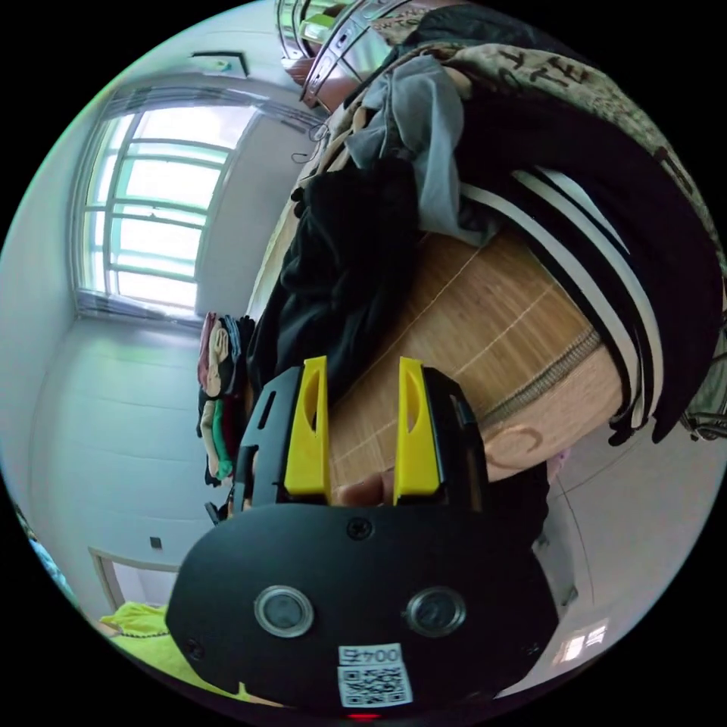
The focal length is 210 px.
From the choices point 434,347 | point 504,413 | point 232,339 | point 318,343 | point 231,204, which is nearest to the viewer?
point 504,413

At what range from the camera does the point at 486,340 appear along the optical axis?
0.12m

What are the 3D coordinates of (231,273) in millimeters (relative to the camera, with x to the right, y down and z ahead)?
(-1308, -923, 1689)

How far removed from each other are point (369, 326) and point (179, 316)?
105.86 inches

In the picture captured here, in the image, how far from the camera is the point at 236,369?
82.6 cm

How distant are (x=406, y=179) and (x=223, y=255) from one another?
6.989 ft

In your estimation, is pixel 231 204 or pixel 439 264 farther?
pixel 231 204

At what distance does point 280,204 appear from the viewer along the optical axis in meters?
1.36

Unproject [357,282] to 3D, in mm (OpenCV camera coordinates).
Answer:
(-9, -82, 194)

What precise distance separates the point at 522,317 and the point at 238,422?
1.12 metres

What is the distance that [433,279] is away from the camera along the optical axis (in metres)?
0.16

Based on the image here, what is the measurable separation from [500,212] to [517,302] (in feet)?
0.18

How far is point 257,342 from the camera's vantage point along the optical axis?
347 millimetres

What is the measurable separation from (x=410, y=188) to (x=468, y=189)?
6.7 cm

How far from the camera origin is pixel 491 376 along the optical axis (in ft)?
0.39

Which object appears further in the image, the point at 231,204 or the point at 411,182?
the point at 231,204

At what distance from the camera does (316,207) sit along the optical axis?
0.510 feet

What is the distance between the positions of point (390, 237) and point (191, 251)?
2373mm

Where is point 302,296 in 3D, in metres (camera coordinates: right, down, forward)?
(-0.087, -0.098, 0.273)

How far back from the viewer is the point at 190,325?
74.08 inches

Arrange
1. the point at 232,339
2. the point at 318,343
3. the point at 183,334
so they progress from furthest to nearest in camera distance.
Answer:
the point at 183,334 → the point at 232,339 → the point at 318,343

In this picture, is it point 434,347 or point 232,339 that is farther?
point 232,339

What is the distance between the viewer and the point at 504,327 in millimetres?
116
